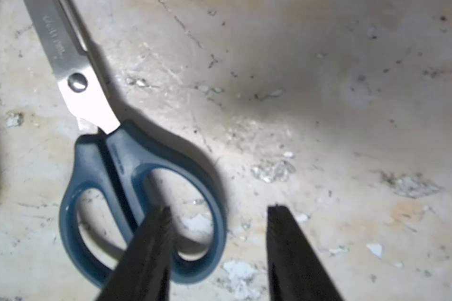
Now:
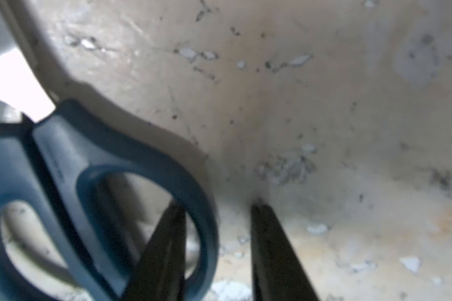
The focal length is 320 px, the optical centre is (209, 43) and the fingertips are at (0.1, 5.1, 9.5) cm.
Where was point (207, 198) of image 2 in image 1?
[219, 191]
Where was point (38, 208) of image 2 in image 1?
[105, 193]
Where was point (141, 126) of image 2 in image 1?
[173, 138]
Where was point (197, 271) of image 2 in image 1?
[210, 251]
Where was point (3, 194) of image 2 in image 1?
[83, 183]
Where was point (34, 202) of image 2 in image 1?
[103, 189]
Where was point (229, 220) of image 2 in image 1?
[234, 210]
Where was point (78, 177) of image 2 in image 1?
[133, 170]
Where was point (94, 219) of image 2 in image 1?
[142, 201]
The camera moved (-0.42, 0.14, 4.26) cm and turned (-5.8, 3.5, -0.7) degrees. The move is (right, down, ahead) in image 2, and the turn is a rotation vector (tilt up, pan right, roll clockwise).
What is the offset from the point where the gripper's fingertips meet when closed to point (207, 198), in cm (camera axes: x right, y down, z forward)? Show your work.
In image 1: (219, 191)
Lens distortion: small
Corrected for the turn = (219, 191) rotated by (5.8, -3.5, 0.7) degrees = (198, 153)
Shift in y = 153 - 198 = -45 px
Pixels from centre = 153 - 43 = 110 px
Depth = (focal length * move down - pixels from centre * move ahead) / shift = (320 * 0.14 - 110 * 4.26) / (-45) = (44.8 - 468.6) / (-45) = -423.8 / (-45) = 9.4 cm
Right of the camera ≈ 0.0 cm
Down from the camera ≈ 4.3 cm
Offset = (right, down, depth) - fingertips = (0.0, 4.3, 9.4) - (0.1, 5.1, 9.5) = (-0.1, -0.8, -0.1) cm
Between the fingers? yes
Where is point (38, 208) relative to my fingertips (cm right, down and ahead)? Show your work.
In image 1: (105, 193)
Lens distortion: small, but non-square pixels can throw off triangulation
Estimated depth ≈ 7.9 cm
Right of the camera ≈ -4.3 cm
Down from the camera ≈ 3.8 cm
Offset = (right, down, depth) - fingertips = (-4.3, 3.8, 7.9) - (0.1, 5.1, 9.5) = (-4.4, -1.3, -1.6) cm
Between the fingers? no
